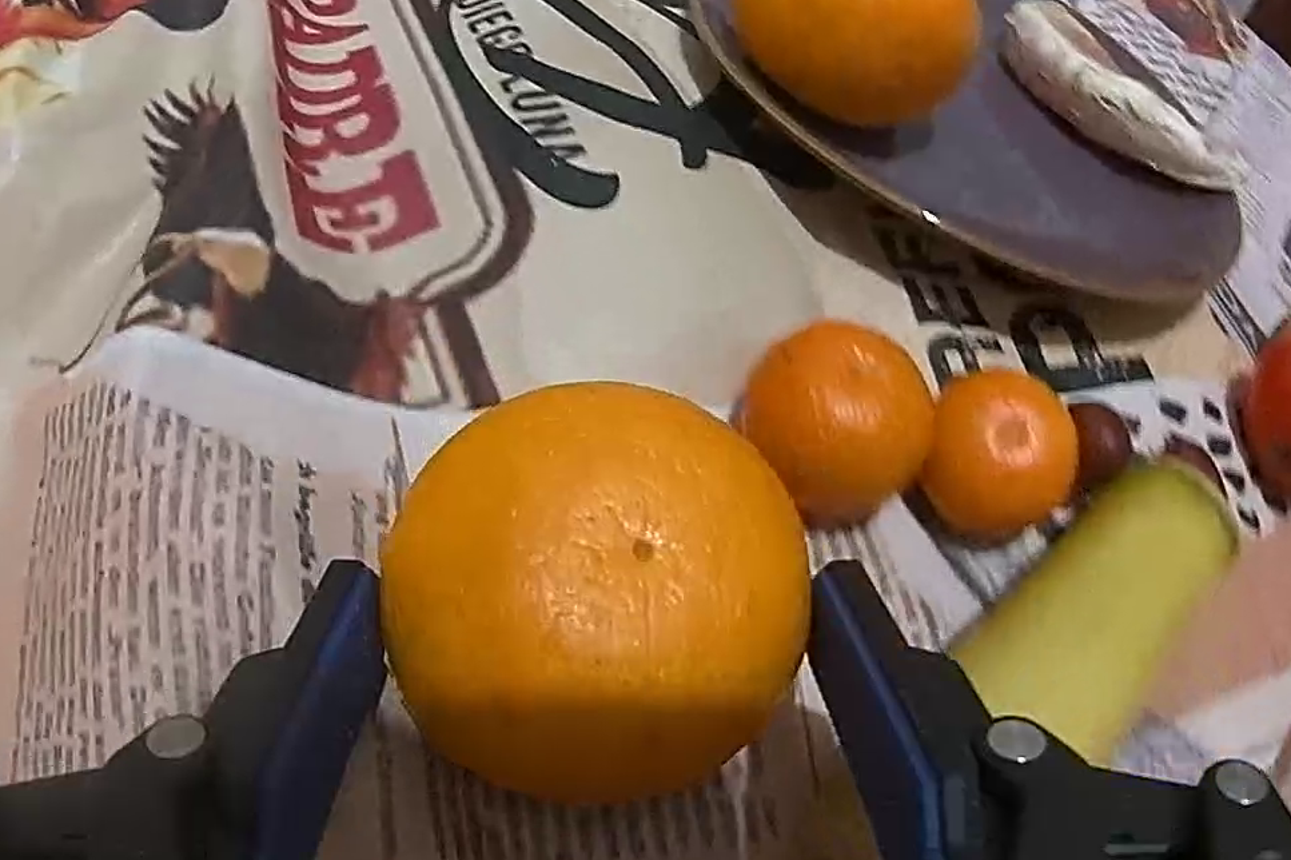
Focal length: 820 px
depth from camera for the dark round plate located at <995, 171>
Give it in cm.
The camera is separated from the dark round plate located at <995, 171> by 21.7 cm.
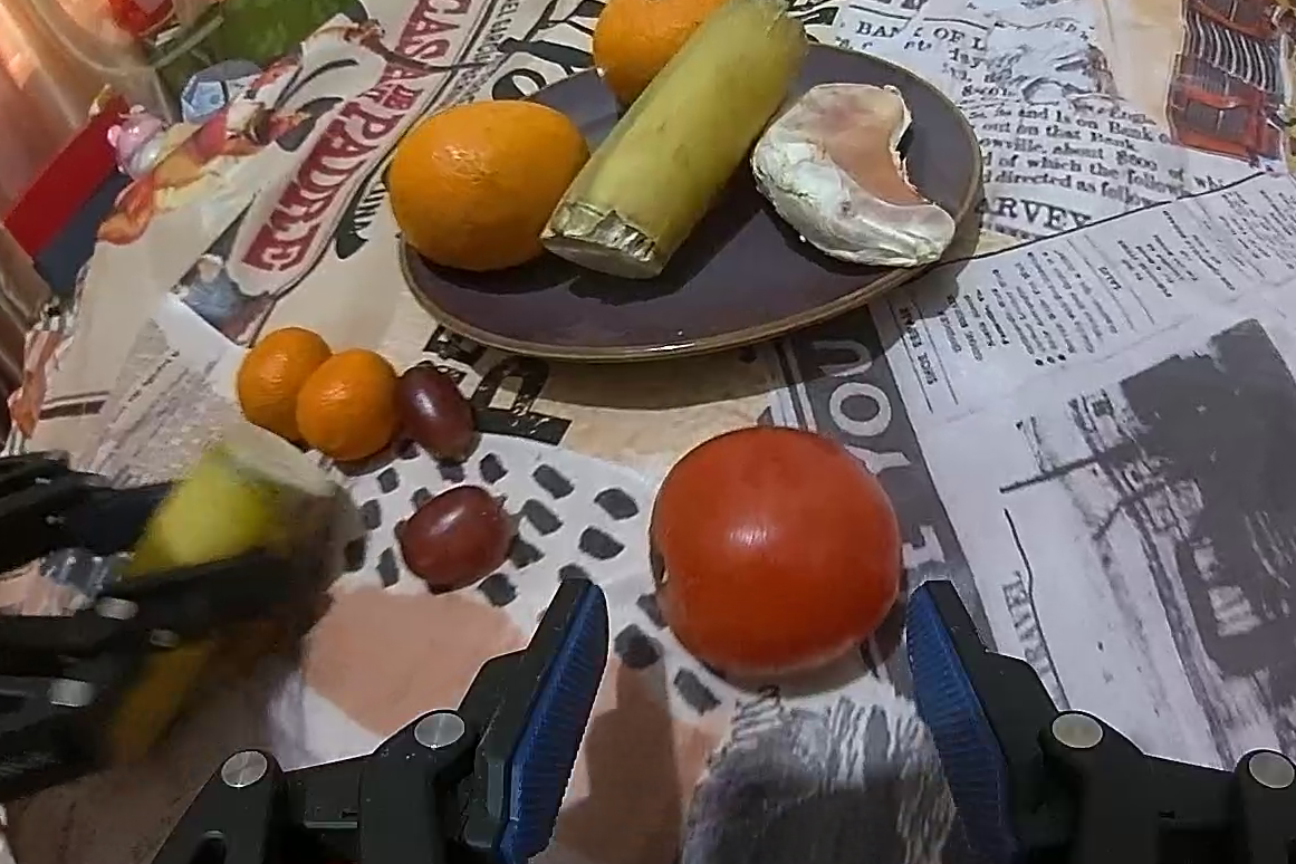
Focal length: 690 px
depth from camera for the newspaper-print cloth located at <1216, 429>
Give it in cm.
The camera is separated from the newspaper-print cloth located at <1216, 429> by 14.9 cm.
